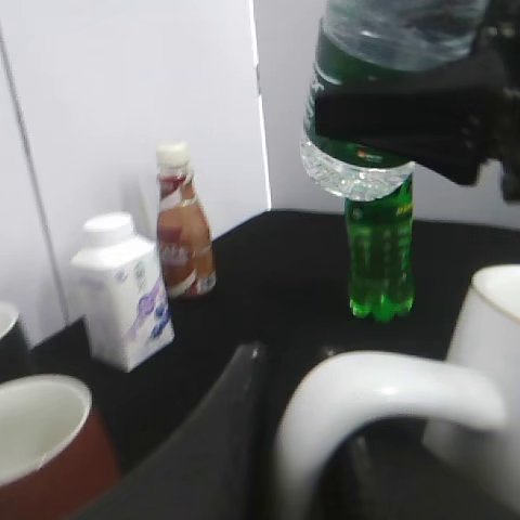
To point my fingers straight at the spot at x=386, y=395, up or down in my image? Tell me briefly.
Up, as the camera sees it.
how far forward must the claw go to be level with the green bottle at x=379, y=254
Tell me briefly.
Roughly 34.4 centimeters.
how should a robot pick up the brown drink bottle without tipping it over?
grip it gently around the middle of its body and lift it straight up.
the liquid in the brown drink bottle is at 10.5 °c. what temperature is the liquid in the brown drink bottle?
10.5 °c
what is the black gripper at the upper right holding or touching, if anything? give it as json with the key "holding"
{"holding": "clear plastic bottle with a green label"}
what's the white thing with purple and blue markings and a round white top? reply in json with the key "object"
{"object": "bottle"}
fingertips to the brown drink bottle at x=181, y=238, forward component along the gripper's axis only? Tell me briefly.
41.0 centimeters along the approach axis.
